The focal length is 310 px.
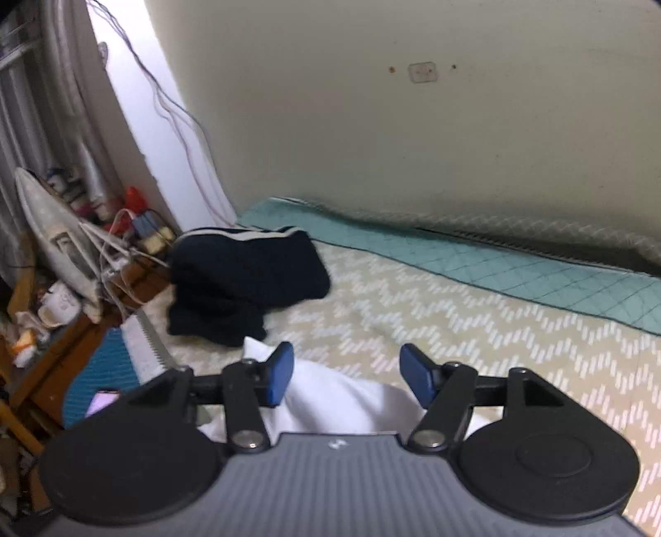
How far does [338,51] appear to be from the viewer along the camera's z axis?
32.9 cm

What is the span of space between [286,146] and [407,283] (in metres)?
0.334

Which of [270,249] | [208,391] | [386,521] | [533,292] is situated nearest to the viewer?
[386,521]

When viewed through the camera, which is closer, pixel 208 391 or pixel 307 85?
pixel 208 391

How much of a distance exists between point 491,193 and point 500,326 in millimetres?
178

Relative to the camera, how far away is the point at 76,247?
52.6 centimetres

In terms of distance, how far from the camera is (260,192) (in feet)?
2.092

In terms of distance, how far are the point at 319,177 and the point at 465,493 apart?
51.3 centimetres

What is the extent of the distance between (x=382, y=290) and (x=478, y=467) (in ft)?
1.011

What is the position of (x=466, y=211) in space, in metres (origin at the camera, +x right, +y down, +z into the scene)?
(0.167, -0.090, 0.378)

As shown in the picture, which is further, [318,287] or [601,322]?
[318,287]

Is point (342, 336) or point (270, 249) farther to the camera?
point (270, 249)

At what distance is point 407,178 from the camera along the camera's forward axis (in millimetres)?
406

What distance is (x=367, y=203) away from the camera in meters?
0.481

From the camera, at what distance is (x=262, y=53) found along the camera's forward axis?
1.283 ft

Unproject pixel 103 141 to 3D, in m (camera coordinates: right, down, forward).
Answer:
(-0.737, -0.429, 0.680)

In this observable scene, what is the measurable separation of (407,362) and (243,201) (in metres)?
0.664

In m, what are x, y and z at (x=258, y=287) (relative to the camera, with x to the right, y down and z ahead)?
(-0.102, 0.011, 0.380)

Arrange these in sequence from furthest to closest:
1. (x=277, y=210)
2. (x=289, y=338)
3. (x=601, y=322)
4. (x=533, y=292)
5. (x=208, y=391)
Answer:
(x=277, y=210) → (x=289, y=338) → (x=533, y=292) → (x=601, y=322) → (x=208, y=391)

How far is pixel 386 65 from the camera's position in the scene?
311mm

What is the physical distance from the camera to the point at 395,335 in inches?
11.50

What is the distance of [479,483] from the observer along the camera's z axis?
0.042 m

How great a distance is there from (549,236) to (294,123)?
0.413 m
